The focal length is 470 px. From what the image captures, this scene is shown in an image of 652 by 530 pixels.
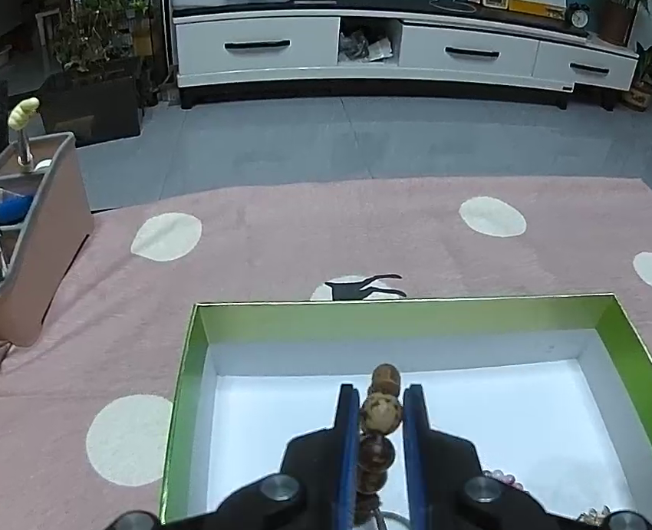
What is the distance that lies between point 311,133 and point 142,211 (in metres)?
1.179

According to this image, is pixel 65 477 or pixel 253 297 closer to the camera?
pixel 65 477

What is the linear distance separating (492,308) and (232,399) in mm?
178

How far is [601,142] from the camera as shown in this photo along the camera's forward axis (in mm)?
1674

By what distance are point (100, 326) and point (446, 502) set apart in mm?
342

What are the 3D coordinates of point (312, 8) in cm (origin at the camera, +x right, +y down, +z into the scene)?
(-6.8, -91.4, 150.6)

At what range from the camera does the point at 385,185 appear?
1.593ft

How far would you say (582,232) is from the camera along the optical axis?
452mm

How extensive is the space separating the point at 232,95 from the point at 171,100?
268 millimetres

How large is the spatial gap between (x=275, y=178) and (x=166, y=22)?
860 millimetres

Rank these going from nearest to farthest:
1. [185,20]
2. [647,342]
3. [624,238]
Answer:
[647,342], [624,238], [185,20]

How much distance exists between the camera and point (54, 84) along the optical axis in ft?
4.685

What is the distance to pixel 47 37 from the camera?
277.9 centimetres

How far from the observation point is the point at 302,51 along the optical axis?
5.284 ft

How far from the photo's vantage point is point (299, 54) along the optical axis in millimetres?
1618

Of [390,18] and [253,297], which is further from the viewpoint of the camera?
[390,18]

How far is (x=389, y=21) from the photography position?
1666mm

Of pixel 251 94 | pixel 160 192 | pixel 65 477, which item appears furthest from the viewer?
pixel 251 94

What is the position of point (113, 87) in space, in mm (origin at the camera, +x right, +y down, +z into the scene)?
(-742, -606, 1422)

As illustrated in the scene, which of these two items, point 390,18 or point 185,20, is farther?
point 390,18

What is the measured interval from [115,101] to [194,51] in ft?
1.100

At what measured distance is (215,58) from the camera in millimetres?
1579

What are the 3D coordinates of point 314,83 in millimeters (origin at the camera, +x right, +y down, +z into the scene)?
(-54, -709, 1749)
